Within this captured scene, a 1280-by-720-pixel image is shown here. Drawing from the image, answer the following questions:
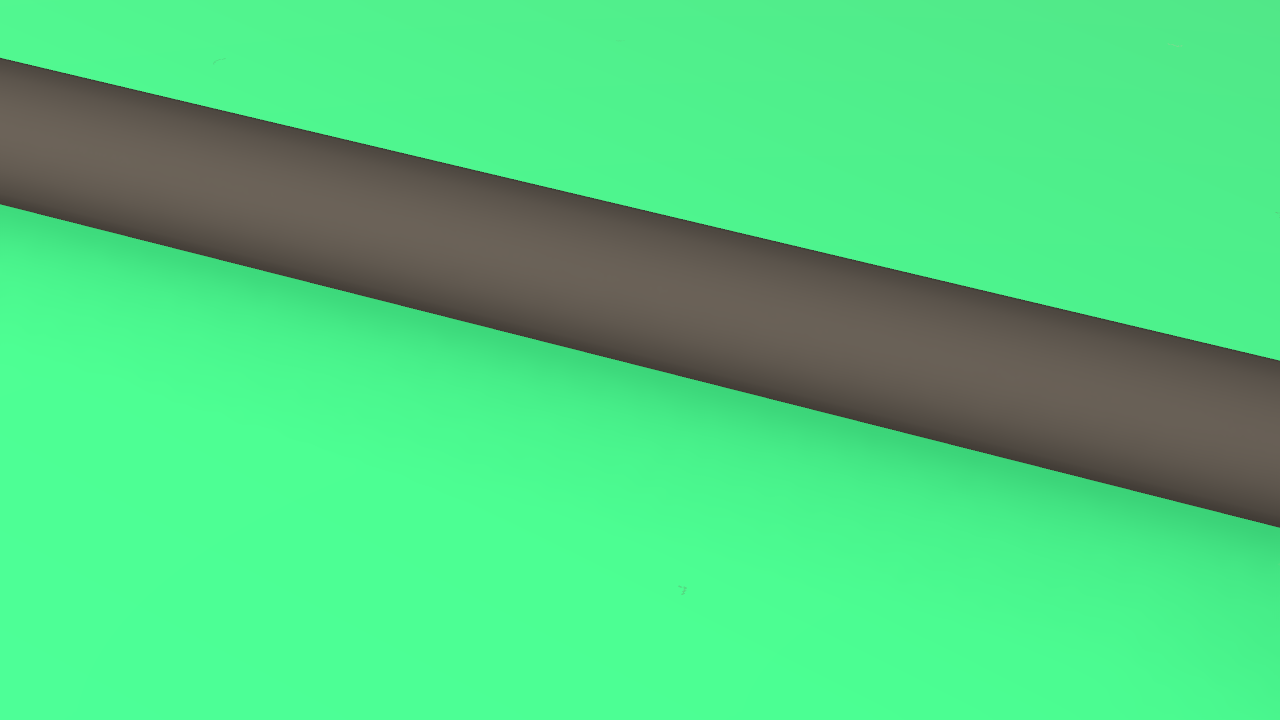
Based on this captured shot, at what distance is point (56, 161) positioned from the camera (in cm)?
55.9

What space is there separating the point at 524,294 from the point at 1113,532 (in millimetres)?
102

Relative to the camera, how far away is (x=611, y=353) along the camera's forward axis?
0.54 m

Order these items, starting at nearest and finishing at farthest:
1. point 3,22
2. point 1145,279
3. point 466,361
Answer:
point 466,361 → point 1145,279 → point 3,22

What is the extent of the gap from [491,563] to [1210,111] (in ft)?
0.70

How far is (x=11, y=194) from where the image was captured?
1.859 feet

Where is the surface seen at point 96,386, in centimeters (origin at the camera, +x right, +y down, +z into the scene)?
(-8.7, 0.4, 52.8)

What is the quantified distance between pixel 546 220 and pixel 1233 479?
0.12 meters

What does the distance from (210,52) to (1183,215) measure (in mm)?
189

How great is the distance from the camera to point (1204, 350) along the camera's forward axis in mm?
504

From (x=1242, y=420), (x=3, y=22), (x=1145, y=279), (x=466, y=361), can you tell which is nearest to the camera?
(x=1242, y=420)

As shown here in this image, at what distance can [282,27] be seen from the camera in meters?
0.65

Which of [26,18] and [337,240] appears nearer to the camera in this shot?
[337,240]

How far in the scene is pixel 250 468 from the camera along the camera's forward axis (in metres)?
0.51

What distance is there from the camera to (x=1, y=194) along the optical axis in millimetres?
568

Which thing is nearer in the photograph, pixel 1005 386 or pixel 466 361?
pixel 1005 386

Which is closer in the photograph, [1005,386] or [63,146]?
[1005,386]

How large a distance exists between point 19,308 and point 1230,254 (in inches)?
8.32

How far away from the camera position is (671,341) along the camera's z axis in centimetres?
52.5

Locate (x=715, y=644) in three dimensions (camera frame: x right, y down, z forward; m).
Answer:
(0.011, 0.041, 0.474)

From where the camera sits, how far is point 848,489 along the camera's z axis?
1.682 ft

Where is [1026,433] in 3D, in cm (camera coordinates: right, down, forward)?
(5.9, 1.1, 50.8)

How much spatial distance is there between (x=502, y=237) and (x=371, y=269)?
0.02 m
